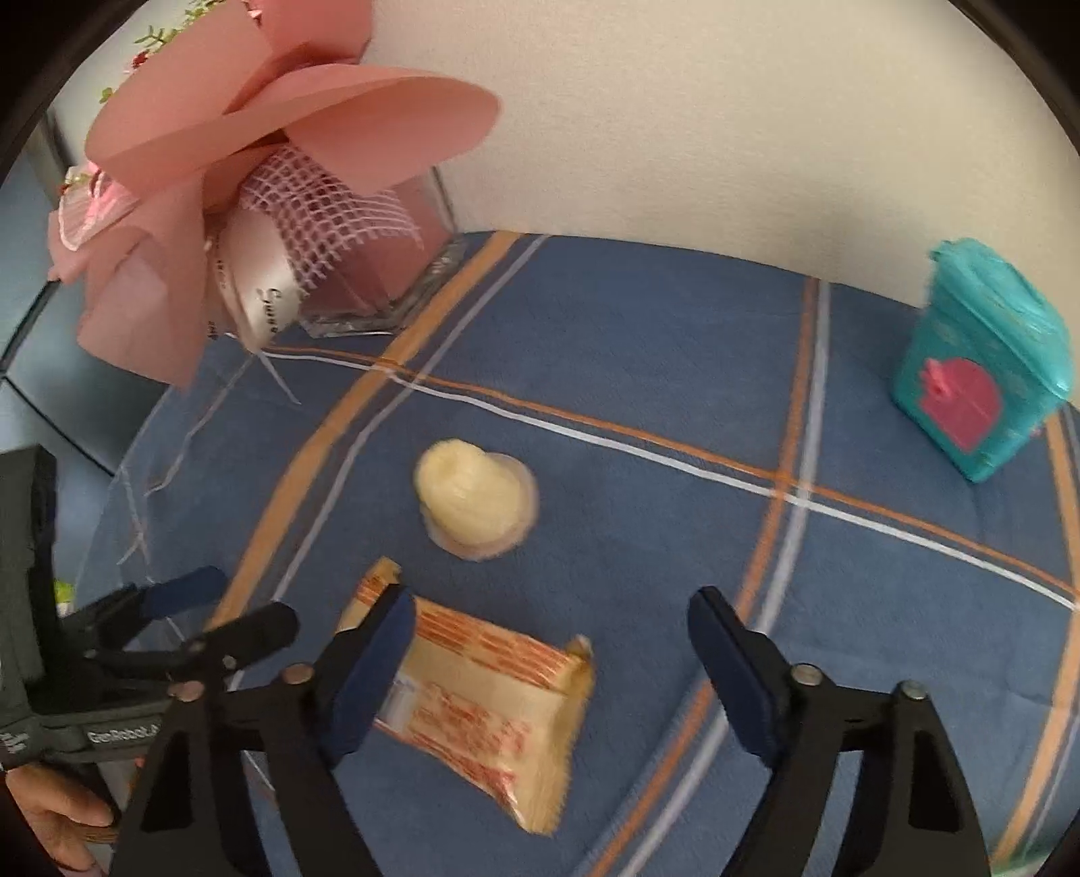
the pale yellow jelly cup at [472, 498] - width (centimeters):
5.0
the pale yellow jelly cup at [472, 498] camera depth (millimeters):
144
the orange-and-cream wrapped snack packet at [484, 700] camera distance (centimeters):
10.3
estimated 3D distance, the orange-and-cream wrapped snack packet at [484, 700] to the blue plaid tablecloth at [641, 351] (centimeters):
16.7
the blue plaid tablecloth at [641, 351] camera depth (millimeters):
195
